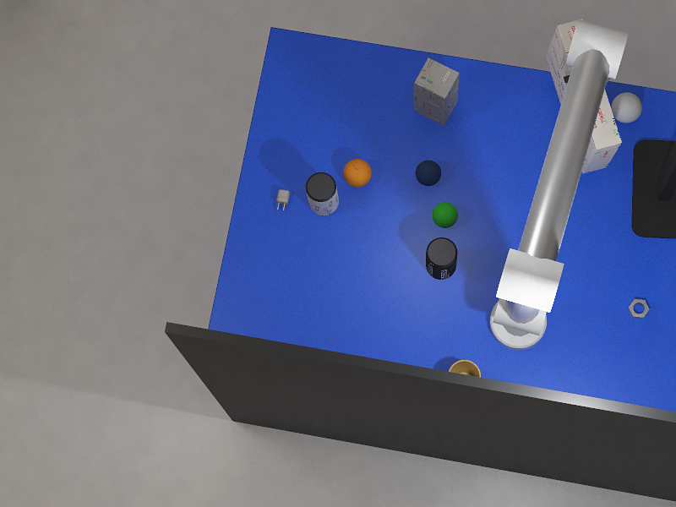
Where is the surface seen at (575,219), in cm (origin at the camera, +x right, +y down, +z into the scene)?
(51.7, -7.5, 369.0)

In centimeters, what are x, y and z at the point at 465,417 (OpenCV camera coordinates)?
(26.8, 34.4, 356.3)

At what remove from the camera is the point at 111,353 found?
14.623ft

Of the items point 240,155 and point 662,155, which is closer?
point 662,155

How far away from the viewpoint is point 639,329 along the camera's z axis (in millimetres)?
3626

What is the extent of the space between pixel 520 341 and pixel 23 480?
4.907ft

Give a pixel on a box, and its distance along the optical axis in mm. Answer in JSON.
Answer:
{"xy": [436, 91], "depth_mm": 3575}

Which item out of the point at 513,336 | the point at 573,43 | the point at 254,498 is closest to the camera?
the point at 573,43

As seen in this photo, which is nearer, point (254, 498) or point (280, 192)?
point (280, 192)

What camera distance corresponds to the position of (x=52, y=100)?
182.39 inches

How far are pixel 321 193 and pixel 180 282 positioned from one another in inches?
39.01

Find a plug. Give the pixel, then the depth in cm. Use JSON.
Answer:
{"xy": [282, 198], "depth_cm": 370.9}

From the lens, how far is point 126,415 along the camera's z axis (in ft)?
14.490

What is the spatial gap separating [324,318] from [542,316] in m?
0.501

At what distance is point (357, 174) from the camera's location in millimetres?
3679

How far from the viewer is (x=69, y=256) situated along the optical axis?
4525 mm

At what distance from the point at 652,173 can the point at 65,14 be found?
5.968ft

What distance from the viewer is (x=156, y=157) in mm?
4580

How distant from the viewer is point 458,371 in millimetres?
3602
